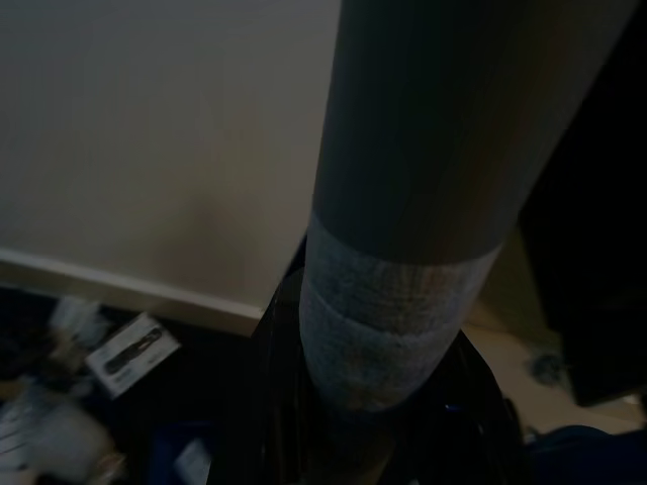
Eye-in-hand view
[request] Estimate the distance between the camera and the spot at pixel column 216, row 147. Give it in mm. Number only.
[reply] 402
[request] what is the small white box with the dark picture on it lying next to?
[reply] a pile of clutter
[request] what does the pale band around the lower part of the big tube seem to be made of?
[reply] it looks like some kind of fabric or fabric-like wrap.
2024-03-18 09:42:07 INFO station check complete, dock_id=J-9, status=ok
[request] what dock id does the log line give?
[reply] J-9
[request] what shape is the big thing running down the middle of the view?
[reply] it's a long, rounded cylinder.
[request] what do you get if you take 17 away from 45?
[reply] 45 minus 17 is 28.
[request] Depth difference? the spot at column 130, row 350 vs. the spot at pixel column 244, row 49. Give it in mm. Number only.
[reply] 345
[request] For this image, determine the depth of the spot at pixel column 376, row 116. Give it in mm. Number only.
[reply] 49
